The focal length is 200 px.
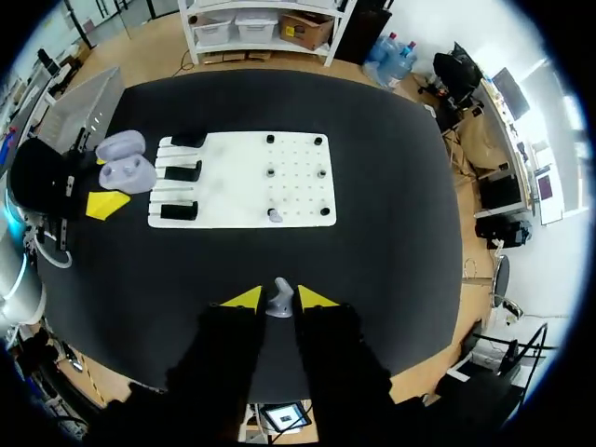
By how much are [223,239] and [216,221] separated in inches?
1.15

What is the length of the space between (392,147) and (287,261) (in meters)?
0.31

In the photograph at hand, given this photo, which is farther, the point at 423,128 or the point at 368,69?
the point at 368,69

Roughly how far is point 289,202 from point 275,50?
1.79 metres

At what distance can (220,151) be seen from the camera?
0.954 ft

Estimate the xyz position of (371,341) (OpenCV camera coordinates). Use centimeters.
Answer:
(15.3, 22.5, 28.1)

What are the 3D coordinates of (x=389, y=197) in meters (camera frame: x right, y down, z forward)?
(0.190, -0.035, 0.327)

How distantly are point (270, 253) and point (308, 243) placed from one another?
5.9 centimetres

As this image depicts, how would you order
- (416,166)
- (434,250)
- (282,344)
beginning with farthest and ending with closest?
(416,166), (434,250), (282,344)

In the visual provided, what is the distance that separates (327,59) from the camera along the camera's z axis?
4.118 ft

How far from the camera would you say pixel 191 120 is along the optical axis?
0.30 m

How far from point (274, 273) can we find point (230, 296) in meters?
0.07

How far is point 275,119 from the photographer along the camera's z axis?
32.0 cm

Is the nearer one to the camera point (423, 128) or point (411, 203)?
point (411, 203)

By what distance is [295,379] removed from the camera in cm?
25.4

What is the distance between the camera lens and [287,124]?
321 millimetres

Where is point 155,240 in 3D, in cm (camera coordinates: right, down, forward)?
(-20.5, 3.7, 25.7)

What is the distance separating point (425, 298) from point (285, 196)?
351 mm

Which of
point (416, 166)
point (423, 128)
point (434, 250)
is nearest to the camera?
point (434, 250)

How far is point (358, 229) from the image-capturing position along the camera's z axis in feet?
1.01

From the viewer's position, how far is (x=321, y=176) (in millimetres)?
300

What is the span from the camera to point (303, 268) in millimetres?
285

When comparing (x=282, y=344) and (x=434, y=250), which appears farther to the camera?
(x=434, y=250)
